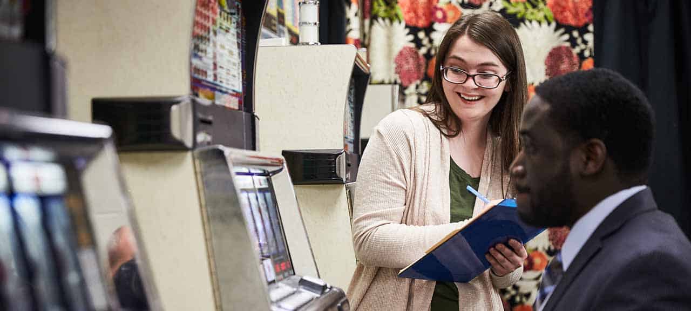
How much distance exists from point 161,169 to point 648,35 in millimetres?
3739

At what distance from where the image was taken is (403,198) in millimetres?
1892

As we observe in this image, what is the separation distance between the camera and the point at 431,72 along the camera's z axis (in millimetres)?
4328

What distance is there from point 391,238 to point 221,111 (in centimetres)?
61

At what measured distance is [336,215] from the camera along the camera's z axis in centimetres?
259

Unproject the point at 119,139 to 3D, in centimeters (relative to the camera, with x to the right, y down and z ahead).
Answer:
(-36, -3, 121)

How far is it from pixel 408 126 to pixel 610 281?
0.86 meters

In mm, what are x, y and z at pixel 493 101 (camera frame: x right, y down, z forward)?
(385, -141, 1978)

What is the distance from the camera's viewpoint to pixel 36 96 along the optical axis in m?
0.77

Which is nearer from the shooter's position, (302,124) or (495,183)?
(495,183)

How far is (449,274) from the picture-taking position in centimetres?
183

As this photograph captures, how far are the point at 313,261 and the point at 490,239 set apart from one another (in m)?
0.41

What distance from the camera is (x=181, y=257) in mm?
1252

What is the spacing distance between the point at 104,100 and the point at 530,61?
3410mm

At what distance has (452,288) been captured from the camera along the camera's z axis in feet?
6.29

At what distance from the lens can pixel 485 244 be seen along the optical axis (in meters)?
1.75

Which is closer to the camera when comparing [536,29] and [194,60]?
[194,60]

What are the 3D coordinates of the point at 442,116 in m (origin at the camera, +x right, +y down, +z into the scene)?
(0.26, -0.10, 2.02)

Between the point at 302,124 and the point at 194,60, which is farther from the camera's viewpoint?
the point at 302,124

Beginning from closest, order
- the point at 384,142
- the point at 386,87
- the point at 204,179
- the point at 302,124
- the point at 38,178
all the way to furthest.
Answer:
the point at 38,178, the point at 204,179, the point at 384,142, the point at 302,124, the point at 386,87

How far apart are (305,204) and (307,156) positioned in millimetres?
196

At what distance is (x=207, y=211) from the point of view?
1.27 m

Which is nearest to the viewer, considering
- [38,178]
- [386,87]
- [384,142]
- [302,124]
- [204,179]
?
[38,178]
